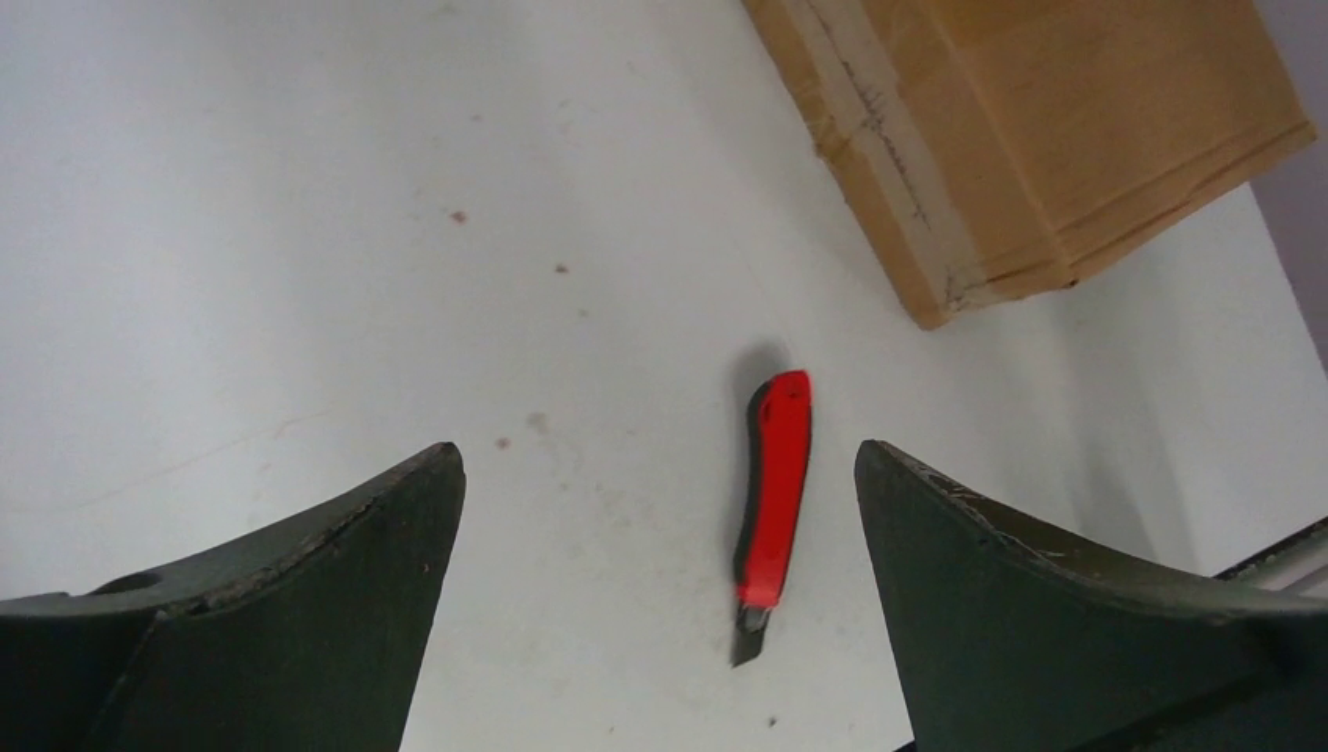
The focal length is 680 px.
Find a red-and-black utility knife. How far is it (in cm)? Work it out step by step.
Position in the image: (782, 400)
Edges: (759, 654), (783, 373)
Size in the image = √((783 − 759)² + (654 − 373)²) = 282 px
Actual size ≈ 17.1 cm
Distance = focal length × actual size ÷ size in the image = 680 × 17.1 ÷ 282 = 41.2 cm
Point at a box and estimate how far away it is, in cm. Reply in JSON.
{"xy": [1031, 126], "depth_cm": 33.4}
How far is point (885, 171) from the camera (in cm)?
40.9
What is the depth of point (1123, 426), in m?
0.490
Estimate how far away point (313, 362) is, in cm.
37.1
